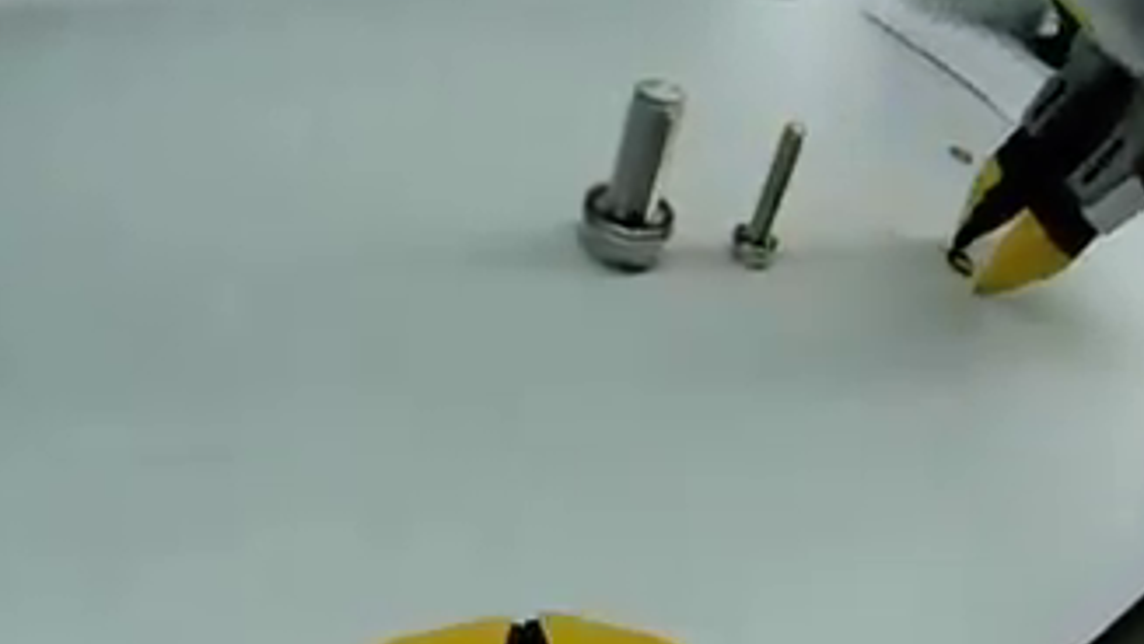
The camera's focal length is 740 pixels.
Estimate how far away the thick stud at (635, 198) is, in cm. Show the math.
True span: about 6.8 cm
Opposite edges: (606, 265), (682, 96)
Span in the image = sqrt((682 - 606)^2 + (265 - 96)^2) = 185 px
Depth = focal length * true span / span in the image = 740 * 6.8 / 185 = 27.2 cm
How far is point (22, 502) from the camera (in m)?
0.17
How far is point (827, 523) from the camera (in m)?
0.20
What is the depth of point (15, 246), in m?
0.24
